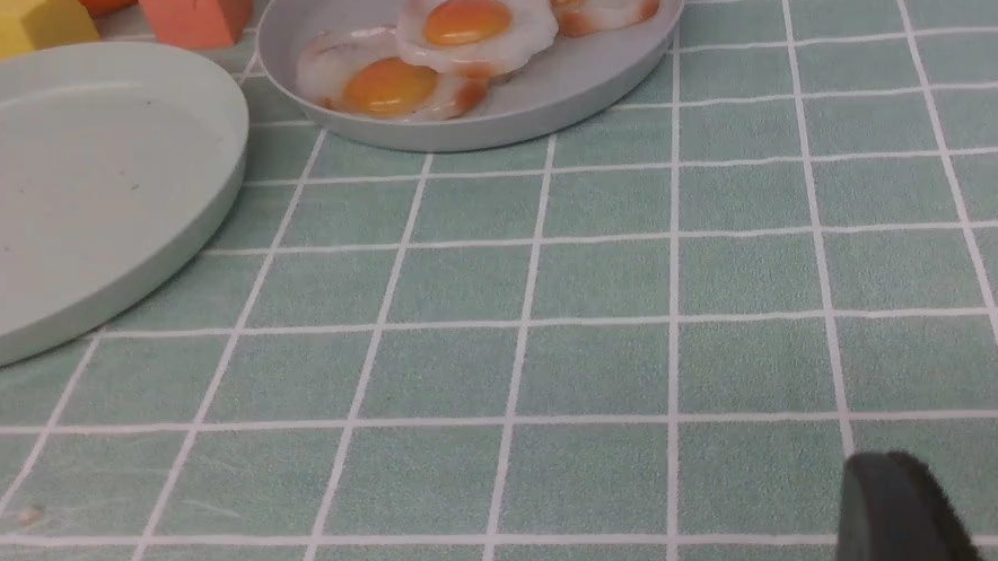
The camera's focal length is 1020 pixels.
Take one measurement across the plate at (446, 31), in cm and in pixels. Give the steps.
True size ≈ 18.3 cm
Opposite edges: (257, 47), (681, 13)
Size in the image = sqrt((681 - 257)^2 + (47 - 13)^2) = 425 px
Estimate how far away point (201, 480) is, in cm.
29.7
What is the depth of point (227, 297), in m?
0.35
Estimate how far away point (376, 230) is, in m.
0.37
